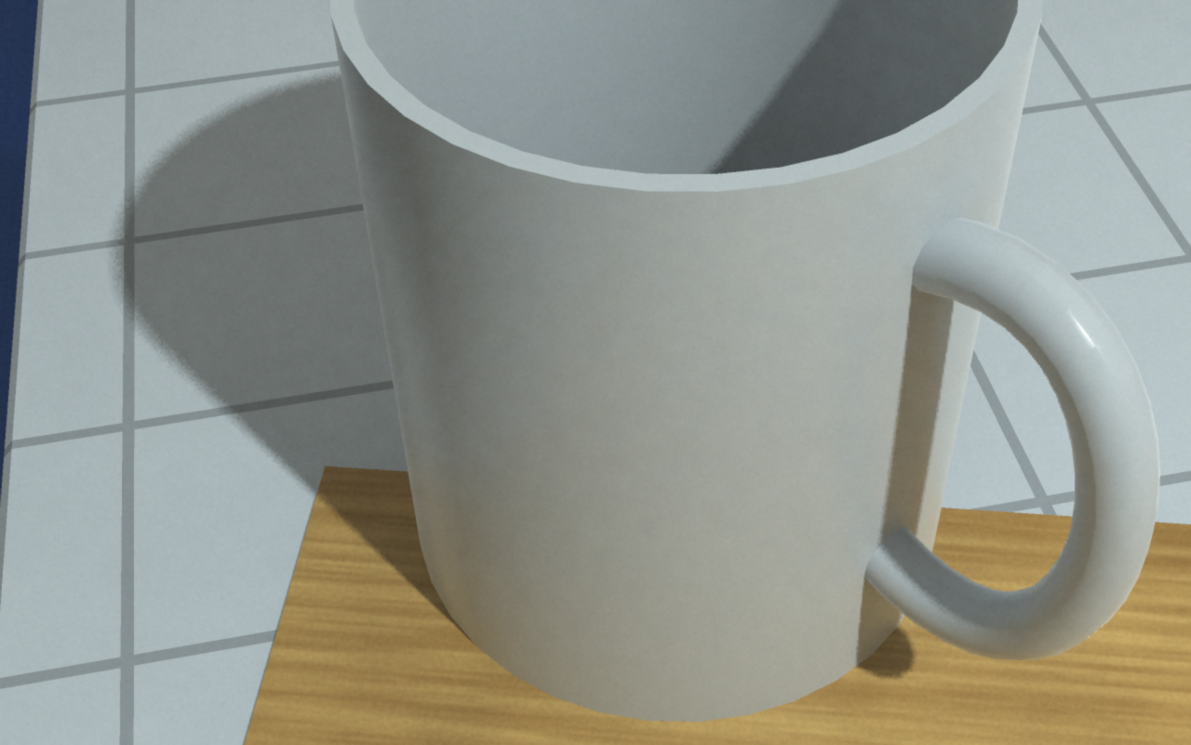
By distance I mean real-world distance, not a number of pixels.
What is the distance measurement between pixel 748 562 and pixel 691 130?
0.289ft

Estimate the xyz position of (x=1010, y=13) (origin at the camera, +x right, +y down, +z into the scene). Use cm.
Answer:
(5.4, -4.7, 21.2)

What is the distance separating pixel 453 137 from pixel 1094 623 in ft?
0.34

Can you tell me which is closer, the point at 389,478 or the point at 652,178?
the point at 652,178

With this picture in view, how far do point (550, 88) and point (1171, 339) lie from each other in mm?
134

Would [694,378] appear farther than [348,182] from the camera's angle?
No

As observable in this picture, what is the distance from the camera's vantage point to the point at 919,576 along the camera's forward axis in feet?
0.79

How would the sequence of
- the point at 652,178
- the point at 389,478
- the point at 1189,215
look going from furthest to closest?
the point at 1189,215 > the point at 389,478 > the point at 652,178

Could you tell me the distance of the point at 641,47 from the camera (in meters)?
0.27

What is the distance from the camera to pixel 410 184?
0.20m

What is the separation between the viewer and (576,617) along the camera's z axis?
243 mm

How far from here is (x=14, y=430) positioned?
306 mm

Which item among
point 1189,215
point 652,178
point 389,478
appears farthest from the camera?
point 1189,215

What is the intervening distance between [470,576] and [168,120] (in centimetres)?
16.7

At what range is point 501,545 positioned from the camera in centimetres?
24.0

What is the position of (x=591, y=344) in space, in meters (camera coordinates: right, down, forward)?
(-0.001, -0.003, 0.199)

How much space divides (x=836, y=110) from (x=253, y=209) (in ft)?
0.46

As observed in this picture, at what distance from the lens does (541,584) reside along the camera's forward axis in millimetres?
241

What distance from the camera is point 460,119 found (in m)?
0.26

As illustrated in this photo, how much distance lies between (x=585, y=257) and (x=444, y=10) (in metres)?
0.07

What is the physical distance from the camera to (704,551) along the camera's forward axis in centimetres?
22.6

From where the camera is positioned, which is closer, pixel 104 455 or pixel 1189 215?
pixel 104 455

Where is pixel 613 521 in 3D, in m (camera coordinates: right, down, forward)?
(0.002, 0.021, 0.224)
